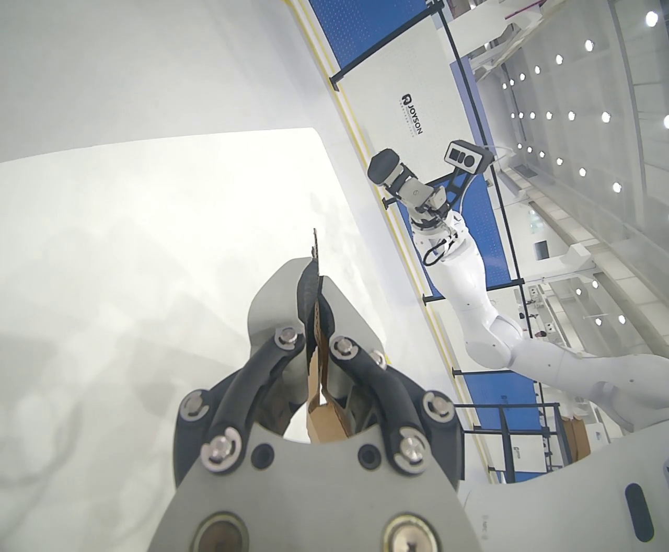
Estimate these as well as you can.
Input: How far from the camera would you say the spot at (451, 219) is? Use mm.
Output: 476 millimeters
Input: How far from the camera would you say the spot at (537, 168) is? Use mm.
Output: 5391 millimeters
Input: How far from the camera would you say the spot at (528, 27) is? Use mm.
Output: 3528 millimeters
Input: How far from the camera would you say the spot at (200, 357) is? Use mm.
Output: 266 millimeters
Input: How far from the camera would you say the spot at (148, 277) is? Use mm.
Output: 239 millimeters
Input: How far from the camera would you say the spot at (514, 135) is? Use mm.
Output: 5313 millimeters
